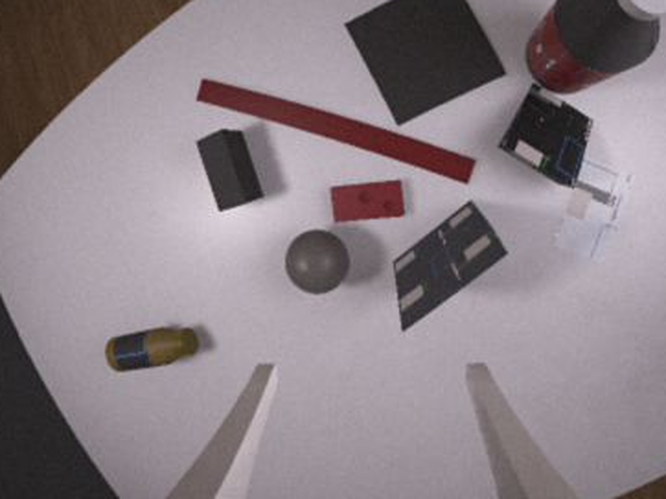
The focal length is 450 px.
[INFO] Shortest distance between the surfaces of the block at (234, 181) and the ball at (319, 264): 5.2 centimeters
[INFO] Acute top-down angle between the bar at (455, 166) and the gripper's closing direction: 18 deg
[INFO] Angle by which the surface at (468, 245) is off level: 75 deg
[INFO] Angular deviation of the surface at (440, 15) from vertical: 90 deg
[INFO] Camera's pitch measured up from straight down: 19 deg
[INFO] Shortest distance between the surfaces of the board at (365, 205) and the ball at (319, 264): 1.0 centimeters
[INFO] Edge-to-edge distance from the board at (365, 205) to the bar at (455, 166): 1.5 centimeters
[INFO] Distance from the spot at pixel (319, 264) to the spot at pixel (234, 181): 10.5 centimeters
